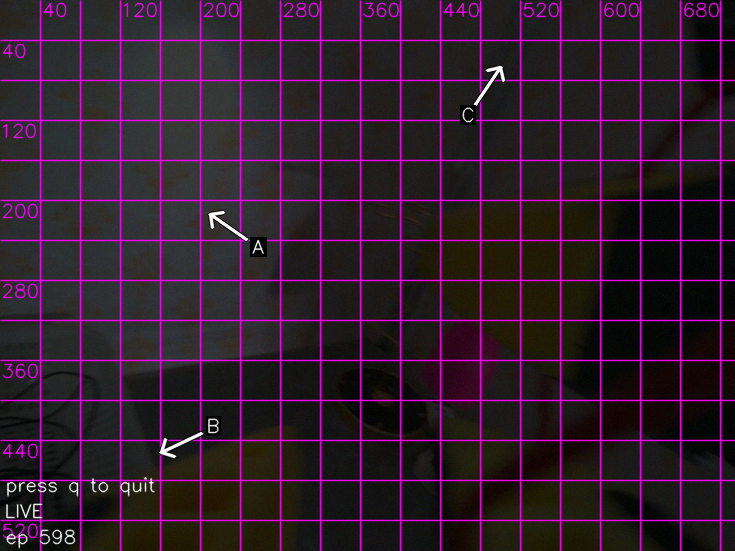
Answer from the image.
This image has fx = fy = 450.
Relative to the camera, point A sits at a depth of 566 mm.
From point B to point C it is 733 mm.
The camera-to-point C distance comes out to 720 mm.
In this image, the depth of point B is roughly 514 mm.
